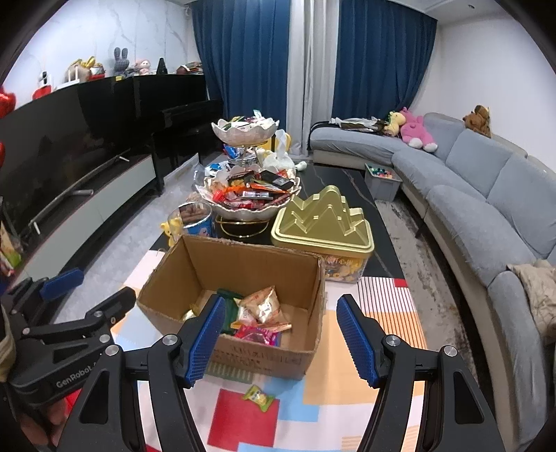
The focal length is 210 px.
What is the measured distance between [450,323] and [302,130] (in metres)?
2.40

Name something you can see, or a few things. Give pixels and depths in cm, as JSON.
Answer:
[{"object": "green snack packet", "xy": [257, 396], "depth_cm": 25.7}, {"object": "cardboard box", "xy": [271, 358], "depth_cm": 22.3}]

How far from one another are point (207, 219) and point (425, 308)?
100.5cm

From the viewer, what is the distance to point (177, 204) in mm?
531

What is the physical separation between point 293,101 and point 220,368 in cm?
258.4

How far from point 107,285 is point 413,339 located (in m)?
1.34

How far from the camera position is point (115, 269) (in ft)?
3.18

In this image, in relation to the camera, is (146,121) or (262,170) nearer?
(262,170)

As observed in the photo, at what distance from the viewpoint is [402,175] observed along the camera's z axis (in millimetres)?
1438

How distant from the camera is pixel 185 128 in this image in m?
1.73

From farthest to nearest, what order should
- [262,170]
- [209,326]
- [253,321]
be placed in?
1. [262,170]
2. [253,321]
3. [209,326]

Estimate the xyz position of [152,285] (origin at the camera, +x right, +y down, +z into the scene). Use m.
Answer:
(-0.182, 0.066, 0.259)

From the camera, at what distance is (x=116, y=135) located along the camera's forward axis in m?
1.22

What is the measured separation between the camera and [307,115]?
7.183ft

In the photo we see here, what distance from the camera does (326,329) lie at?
1.206ft

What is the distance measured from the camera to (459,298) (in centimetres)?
83.4

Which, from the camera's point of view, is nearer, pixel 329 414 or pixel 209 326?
pixel 209 326

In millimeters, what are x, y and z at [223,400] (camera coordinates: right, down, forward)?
(-90, 252, 257)
